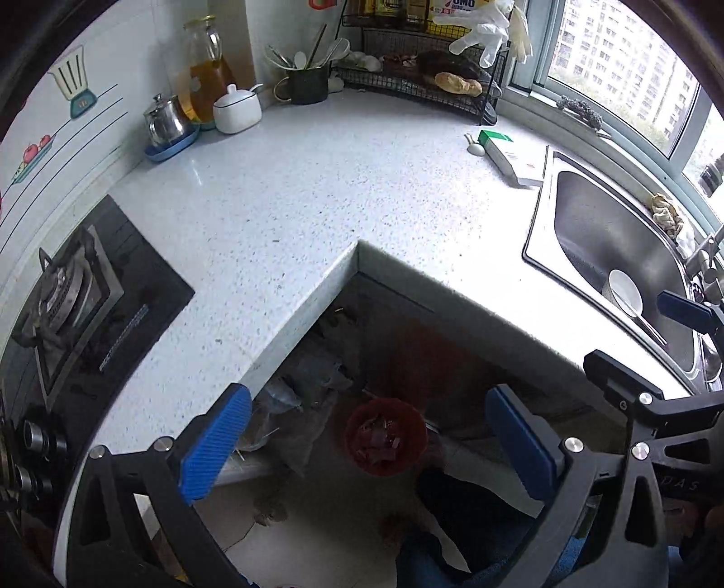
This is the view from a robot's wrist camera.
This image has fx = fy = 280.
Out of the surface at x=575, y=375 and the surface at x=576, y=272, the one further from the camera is the surface at x=576, y=272.
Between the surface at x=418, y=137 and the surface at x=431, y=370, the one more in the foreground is the surface at x=418, y=137.
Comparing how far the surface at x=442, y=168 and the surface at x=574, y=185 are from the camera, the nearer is the surface at x=442, y=168.
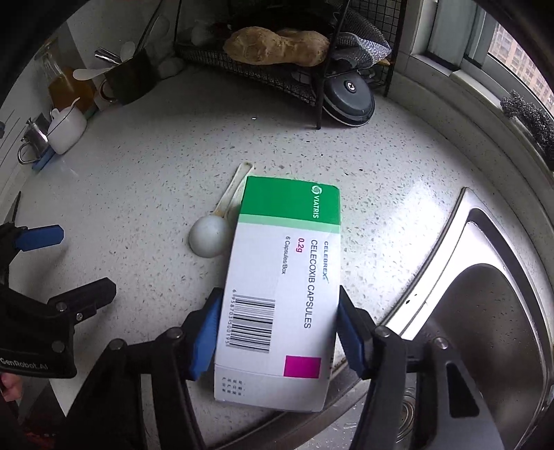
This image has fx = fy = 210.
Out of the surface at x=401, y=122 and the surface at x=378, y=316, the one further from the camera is the surface at x=401, y=122.
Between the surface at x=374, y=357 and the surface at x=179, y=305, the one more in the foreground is the surface at x=374, y=357.
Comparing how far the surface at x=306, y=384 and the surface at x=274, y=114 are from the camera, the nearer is the surface at x=306, y=384.
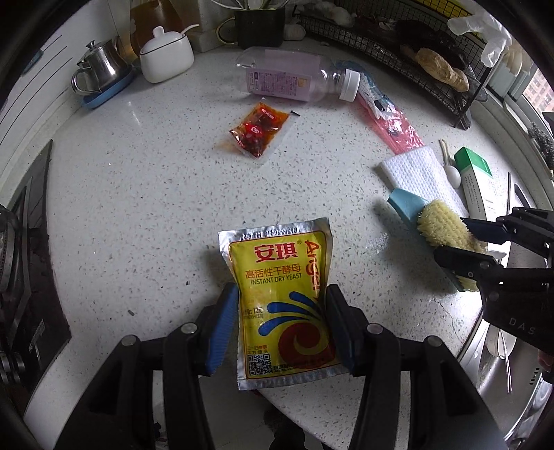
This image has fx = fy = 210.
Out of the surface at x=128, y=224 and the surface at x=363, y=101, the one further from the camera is the surface at x=363, y=101.
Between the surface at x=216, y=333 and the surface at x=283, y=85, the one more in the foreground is the surface at x=216, y=333.
